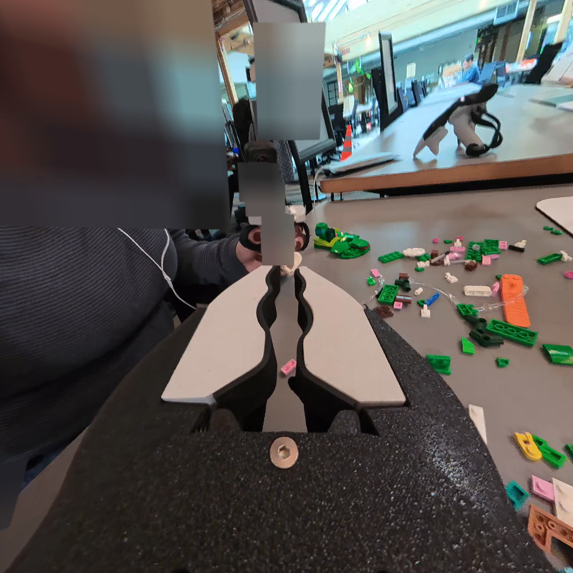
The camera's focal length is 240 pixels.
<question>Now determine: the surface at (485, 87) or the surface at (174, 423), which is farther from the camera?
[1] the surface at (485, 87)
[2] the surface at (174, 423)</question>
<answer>1</answer>
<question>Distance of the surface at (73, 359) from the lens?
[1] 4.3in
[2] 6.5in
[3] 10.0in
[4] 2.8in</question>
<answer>3</answer>
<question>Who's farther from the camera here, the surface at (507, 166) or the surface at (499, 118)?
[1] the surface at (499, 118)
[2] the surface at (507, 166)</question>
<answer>1</answer>
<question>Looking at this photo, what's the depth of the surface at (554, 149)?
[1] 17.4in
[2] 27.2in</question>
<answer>1</answer>
